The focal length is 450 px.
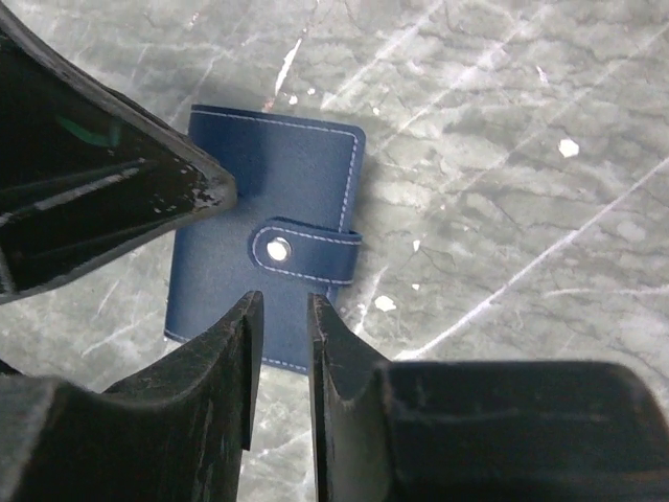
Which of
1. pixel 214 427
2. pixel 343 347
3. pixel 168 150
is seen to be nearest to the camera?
pixel 214 427

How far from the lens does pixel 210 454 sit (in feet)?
0.231

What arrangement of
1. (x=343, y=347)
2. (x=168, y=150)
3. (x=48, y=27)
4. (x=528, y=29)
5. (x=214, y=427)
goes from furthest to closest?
1. (x=48, y=27)
2. (x=528, y=29)
3. (x=168, y=150)
4. (x=343, y=347)
5. (x=214, y=427)

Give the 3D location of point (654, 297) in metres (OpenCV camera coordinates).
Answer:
(0.123, 0.018, 0.183)

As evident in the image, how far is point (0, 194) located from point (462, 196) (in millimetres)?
160

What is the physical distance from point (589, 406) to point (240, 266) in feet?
0.552

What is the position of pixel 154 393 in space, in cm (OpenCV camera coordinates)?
(-2.8, 2.2, 6.9)

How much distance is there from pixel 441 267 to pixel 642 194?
79mm

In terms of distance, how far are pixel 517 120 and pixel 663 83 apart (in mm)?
50

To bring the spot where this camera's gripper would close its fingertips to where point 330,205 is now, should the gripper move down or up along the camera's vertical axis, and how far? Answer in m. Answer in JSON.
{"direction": "up", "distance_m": 0.036}

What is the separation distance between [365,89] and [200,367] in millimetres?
142

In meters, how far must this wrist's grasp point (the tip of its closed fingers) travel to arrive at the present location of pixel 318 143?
0.067

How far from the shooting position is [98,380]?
0.230m

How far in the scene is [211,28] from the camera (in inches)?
7.72

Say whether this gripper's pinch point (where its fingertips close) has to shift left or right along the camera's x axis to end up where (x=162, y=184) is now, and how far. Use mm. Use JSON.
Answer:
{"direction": "left", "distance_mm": 41}

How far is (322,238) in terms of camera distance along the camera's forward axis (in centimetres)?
17.8

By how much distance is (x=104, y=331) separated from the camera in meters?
0.225

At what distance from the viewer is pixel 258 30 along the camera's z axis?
0.193 meters

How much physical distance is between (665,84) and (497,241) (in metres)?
0.081

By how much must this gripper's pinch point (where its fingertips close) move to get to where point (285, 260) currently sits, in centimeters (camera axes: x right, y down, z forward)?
(-0.3, -1.4, 3.2)

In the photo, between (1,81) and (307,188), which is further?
(307,188)

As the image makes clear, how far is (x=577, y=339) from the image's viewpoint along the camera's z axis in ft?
0.623

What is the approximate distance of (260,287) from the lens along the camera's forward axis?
191mm

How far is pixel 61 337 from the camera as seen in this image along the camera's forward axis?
0.230 meters

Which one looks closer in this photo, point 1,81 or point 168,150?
point 1,81

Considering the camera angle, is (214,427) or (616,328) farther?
(616,328)

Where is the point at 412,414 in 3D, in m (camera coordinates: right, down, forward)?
(0.006, 0.012, 0.033)
